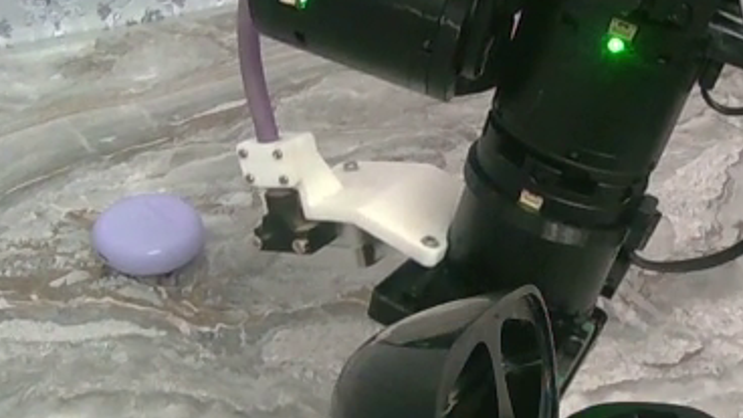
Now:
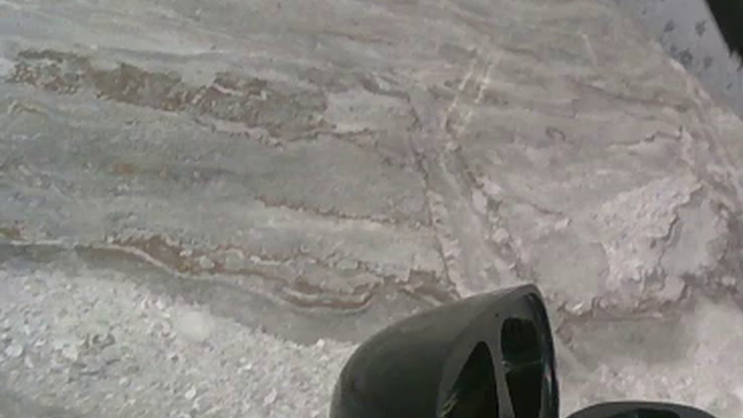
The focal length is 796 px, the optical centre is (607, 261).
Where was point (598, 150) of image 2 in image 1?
hidden
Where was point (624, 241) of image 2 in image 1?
[685, 208]
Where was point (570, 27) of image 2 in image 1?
hidden
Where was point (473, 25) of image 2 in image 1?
hidden
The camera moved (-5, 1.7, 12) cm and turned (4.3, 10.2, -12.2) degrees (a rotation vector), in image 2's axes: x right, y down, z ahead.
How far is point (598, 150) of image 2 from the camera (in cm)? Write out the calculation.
Match in image 1: hidden, so can't triangulate
Depth by eye ≈ 48.2 cm
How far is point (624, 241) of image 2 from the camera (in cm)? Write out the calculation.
Match in image 1: (685, 208)
Lens distortion: small
With the camera's turn undone = (685, 208) rotated by (-4.3, -10.2, 12.2) degrees = (547, 270)
Parallax in x = 547 − 624 = -77 px
Pixels from centre = 547 − 607 = -60 px
Depth = (focal length × move right − pixels from centre × move ahead) ÷ parallax = (796 × (-5) − (-60) × 12) ÷ (-77) = (-3980 − (-720)) ÷ (-77) = -3260 ÷ (-77) = 42.3 cm
